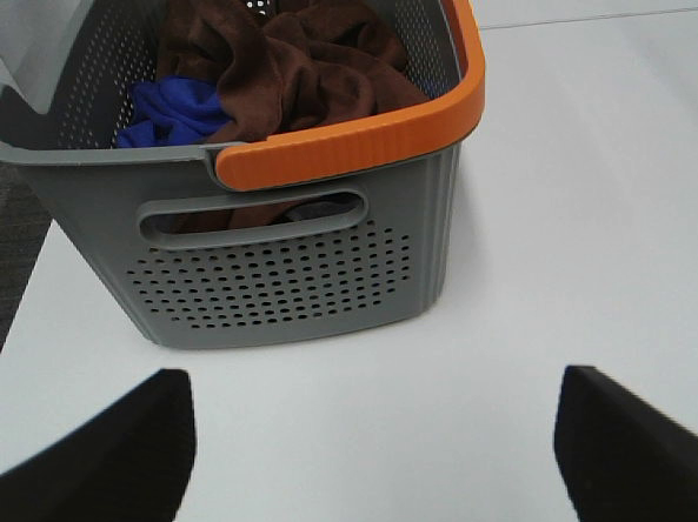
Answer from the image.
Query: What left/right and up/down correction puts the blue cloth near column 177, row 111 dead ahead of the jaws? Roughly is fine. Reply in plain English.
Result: The gripper is lined up with the blue cloth near column 177, row 111 once it moves 0.15 m to the left and 0.02 m up.
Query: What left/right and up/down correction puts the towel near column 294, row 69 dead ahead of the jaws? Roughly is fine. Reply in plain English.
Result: The gripper is lined up with the towel near column 294, row 69 once it moves 0.05 m to the left and 0.05 m up.
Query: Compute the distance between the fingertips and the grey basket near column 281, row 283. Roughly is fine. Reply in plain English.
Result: The gap between the jaw tips and the grey basket near column 281, row 283 is about 0.25 m.
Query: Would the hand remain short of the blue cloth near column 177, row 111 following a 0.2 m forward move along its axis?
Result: Yes.
